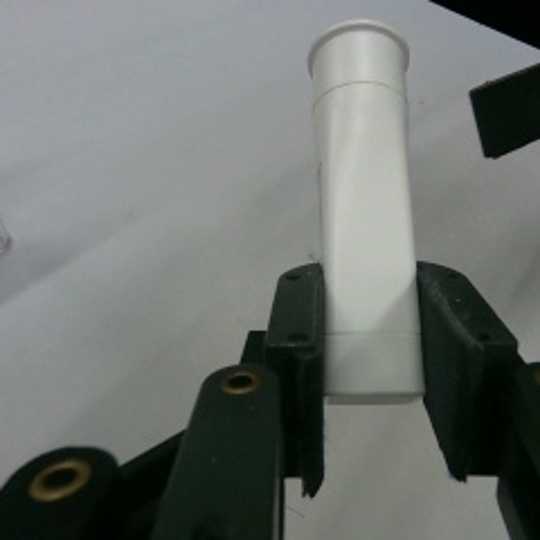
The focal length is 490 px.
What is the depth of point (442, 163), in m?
0.293
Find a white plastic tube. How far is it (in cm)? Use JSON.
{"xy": [365, 214], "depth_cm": 9.4}
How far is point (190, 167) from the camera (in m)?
0.257
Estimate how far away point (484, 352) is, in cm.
6.7
